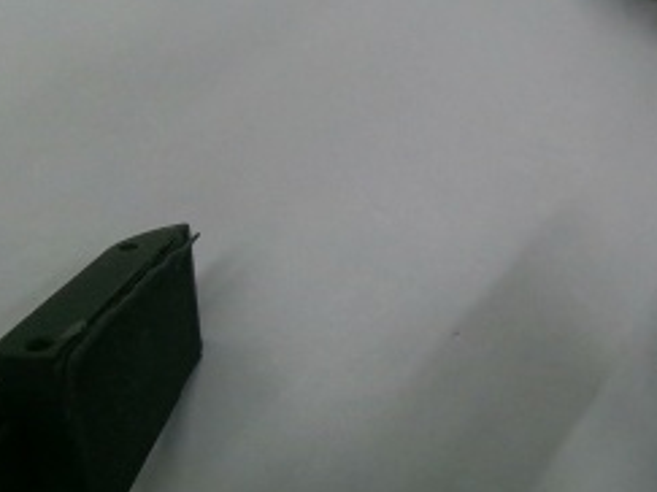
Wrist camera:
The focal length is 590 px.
Point <515, 101> — depth?

about 13 centimeters

How far does the camera sit from point <496, 347>?

about 11 centimeters

Measure the straight-line distance from point <285, 268> to point <125, 166>.

about 4 centimeters

Is point <58, 150> nearer than 5.4 centimeters to the camera or not? True or false?

false

